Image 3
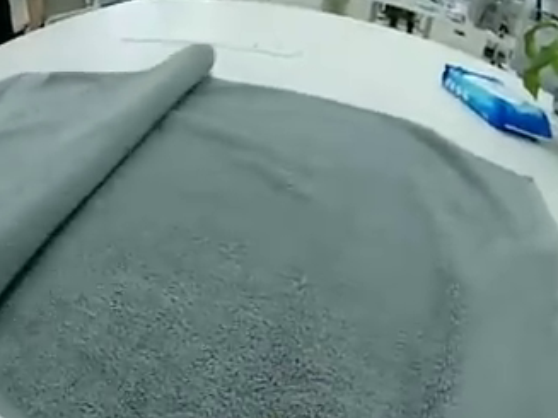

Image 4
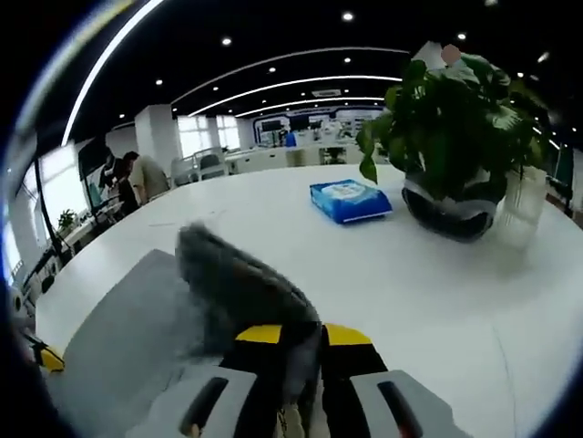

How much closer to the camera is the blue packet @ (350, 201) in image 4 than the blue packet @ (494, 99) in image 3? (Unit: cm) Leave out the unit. 8.2
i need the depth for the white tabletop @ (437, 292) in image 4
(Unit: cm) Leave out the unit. 15.5
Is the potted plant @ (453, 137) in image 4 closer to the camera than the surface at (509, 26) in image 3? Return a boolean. True
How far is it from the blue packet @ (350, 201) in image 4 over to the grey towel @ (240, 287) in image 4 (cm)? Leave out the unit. 25.7
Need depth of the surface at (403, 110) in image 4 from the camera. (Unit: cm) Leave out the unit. 22.7
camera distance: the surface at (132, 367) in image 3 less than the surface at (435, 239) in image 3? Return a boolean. True
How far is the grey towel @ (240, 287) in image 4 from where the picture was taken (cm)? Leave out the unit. 9.8
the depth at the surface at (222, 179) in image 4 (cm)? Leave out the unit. 95.9
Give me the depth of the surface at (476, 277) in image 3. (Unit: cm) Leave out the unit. 17.4
